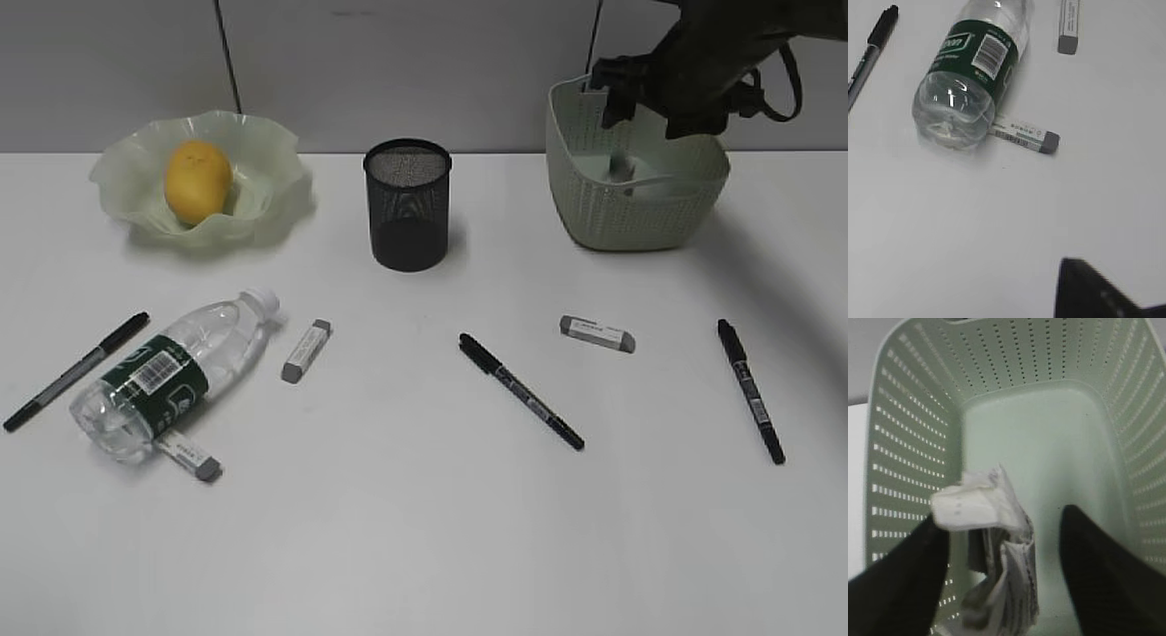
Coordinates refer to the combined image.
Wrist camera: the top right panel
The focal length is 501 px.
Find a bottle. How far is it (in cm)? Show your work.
Location: (975, 76)
Edge pixels: (943, 41), (1014, 71)
Span in the image = √((1014 − 943)² + (71 − 41)²) = 77 px
Actual span ≈ 5.7 cm
Distance = focal length × actual span ÷ span in the image = 501 × 5.7 ÷ 77 = 37.1 cm
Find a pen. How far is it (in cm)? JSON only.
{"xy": [861, 69], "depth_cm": 40.6}
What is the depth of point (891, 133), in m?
0.387
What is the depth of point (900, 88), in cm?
40.8
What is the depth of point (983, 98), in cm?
34.7
